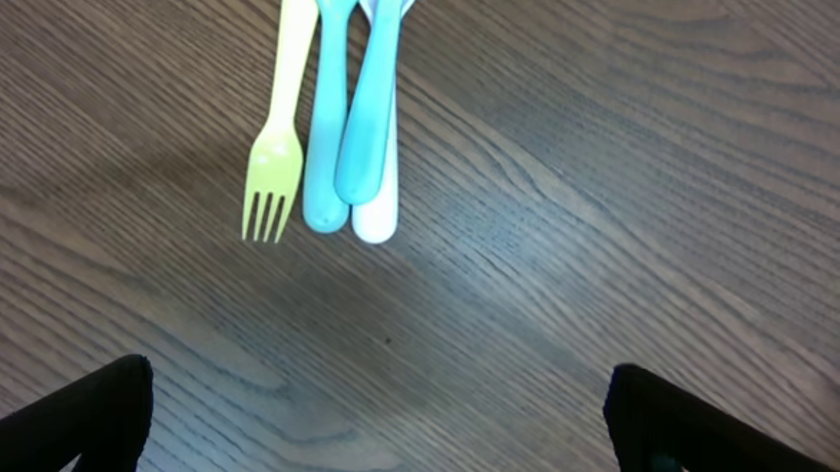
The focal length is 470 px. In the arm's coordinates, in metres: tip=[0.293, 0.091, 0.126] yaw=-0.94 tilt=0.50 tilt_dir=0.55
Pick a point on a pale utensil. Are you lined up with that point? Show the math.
Pale utensil: pixel (274, 161)
Where the gripper would land: (368, 295)
Gap right in the picture ≈ -0.046 m
Gap up in the picture ≈ 0.064 m
Picture right, in the arm's axes = (cos(yaw), sin(yaw)) = (cos(-0.94), sin(-0.94)) = (0.590, -0.808)
Picture up, in the arm's axes = (-sin(yaw), cos(yaw)) = (0.808, 0.590)
Move = gap right * picture right + gap up * picture up = -0.046 * (0.590, -0.808) + 0.064 * (0.808, 0.590) = (0.025, 0.075) m
Target = tip + move = (0.293, 0.091) + (0.025, 0.075) = (0.318, 0.166) m
Distance to move = sqrt(0.025^2 + 0.075^2) = 0.079 m
Lined up (within 0.02 m)? 0.079 >= 0.02, so no
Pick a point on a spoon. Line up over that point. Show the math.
Spoon: pixel (373, 214)
Where the gripper would land: (368, 295)
Gap right in the picture ≈ 0.002 m
Gap up in the picture ≈ 0.040 m
Picture right, in the arm's axes = (cos(yaw), sin(yaw)) = (cos(-0.94), sin(-0.94)) = (0.590, -0.808)
Picture up, in the arm's axes = (-sin(yaw), cos(yaw)) = (0.808, 0.590)
Move = gap right * picture right + gap up * picture up = 0.002 * (0.590, -0.808) + 0.040 * (0.808, 0.590) = (0.034, 0.022) m
Target = tip + move = (0.293, 0.091) + (0.034, 0.022) = (0.327, 0.113) m
Distance to move = sqrt(0.034^2 + 0.022^2) = 0.040 m
Lined up to begin with (within 0.02 m)? 0.040 >= 0.02, so no
